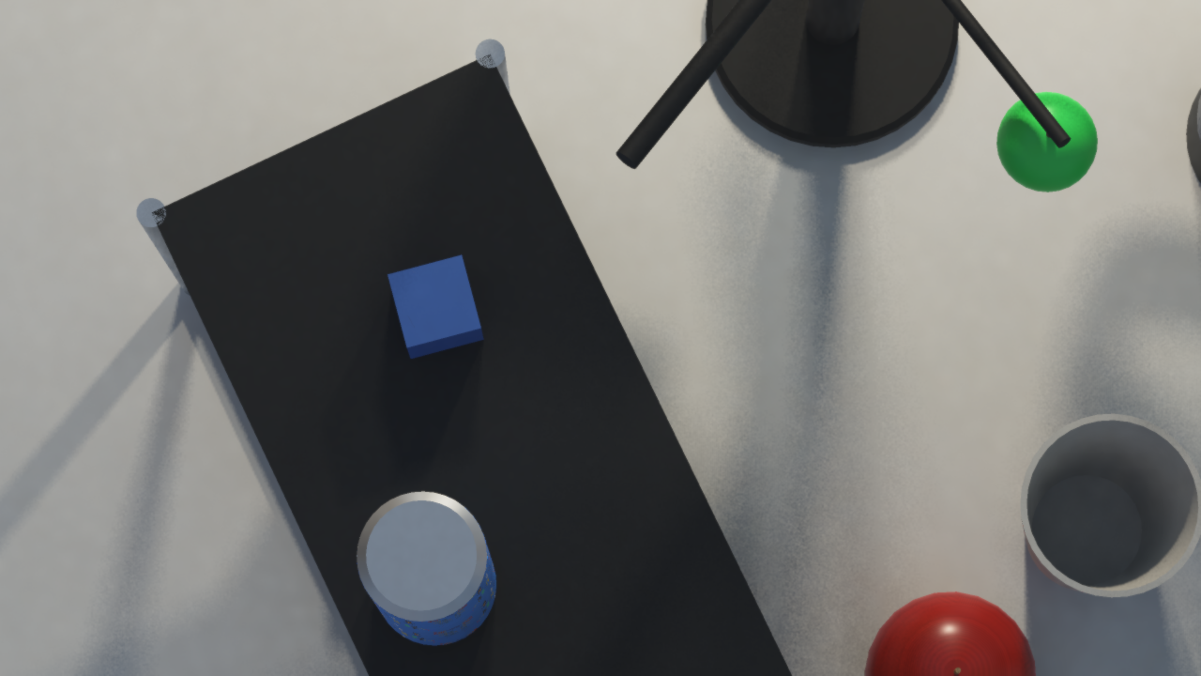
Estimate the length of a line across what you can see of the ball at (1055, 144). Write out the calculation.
Real size ≈ 4.2 cm
Endpoints: (999, 126), (1094, 157)
Size in pixels = sqrt((1094 - 999)^2 + (157 - 126)^2) = 100 px
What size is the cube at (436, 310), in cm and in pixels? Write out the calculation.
Real size ≈ 3.8 cm
Endpoints: (424, 265), (447, 349)
Size in pixels = sqrt((447 - 424)^2 + (349 - 265)^2) = 87 px
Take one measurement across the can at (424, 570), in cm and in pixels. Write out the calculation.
Real size ≈ 5.2 cm
Endpoints: (376, 603), (482, 532)
Size in pixels = sqrt((482 - 376)^2 + (603 - 532)^2) = 128 px
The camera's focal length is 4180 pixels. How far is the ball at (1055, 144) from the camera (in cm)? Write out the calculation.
Distance from the camera = focal length * real size / size in pixels = 4180 * 4.2 / 100 = 175.6 cm
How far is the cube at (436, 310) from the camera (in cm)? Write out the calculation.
Distance from the camera = focal length * real size / size in pixels = 4180 * 3.8 / 87 = 182.6 cm
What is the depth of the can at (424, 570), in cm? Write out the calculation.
Distance from the camera = focal length * real size / size in pixels = 4180 * 5.2 / 128 = 169.8 cm
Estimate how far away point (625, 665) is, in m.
1.822
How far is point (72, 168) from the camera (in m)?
2.052
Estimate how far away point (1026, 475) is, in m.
1.915
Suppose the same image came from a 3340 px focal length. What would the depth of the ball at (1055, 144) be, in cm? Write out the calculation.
Distance from the camera = focal length * real size / size in pixels = 3340 * 4.2 / 100 = 140.3 cm
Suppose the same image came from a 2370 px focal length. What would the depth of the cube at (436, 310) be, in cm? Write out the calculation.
Distance from the camera = focal length * real size / size in pixels = 2370 * 3.8 / 87 = 103.5 cm
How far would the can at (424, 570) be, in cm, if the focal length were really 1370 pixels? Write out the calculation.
Distance from the camera = focal length * real size / size in pixels = 1370 * 5.2 / 128 = 55.7 cm
